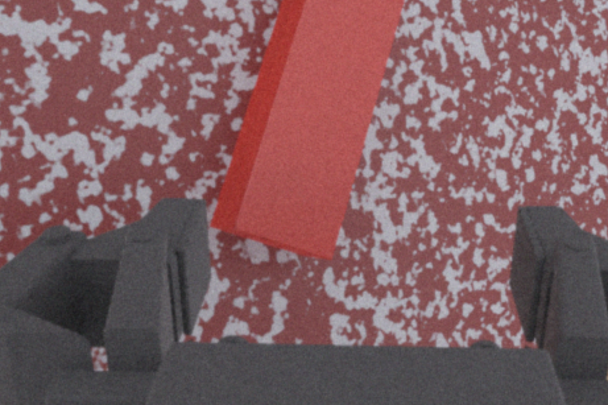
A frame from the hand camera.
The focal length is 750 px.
Along the gripper's pointing direction, how far is the fingertip plane from the block in centimetres? Just the number. 3.4
What's the planar correction from the current tool axis to the block in centimetres? 1.1 to the left, then 1.9 up
Is my hand nearer to the spot at pixel (227, 153) or to the spot at pixel (405, 49)? spot at pixel (227, 153)
